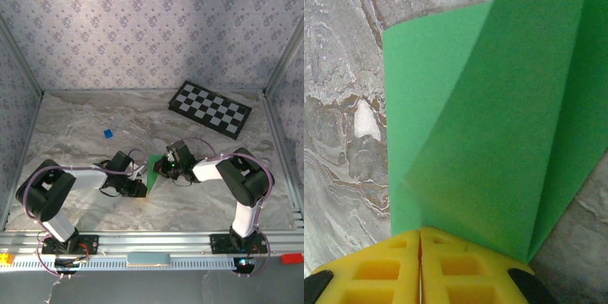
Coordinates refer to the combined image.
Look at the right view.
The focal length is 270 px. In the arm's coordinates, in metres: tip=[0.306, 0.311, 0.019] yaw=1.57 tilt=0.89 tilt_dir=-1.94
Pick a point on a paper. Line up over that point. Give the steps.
Paper: pixel (493, 113)
Going straight down, the gripper lands at: (425, 239)
Gap right in the image: about 0.028 m
Gap up in the image: about 0.046 m
Image right, in the arm's axes = (cos(yaw), sin(yaw)) = (cos(1.57), sin(1.57)) = (0.001, 1.000)
Image up, in the arm's axes = (-sin(yaw), cos(yaw)) = (-1.000, 0.001)
Move = gap right * image right + gap up * image up = 0.028 * (0.001, 1.000) + 0.046 * (-1.000, 0.001) = (-0.046, 0.028) m
Goal = tip + move = (0.306, 0.311) + (-0.046, 0.028) = (0.260, 0.339) m
Distance to move = sqrt((-0.046)^2 + 0.028^2) = 0.054 m
Lined up before moving (within 0.02 m)? 0.054 >= 0.02, so no
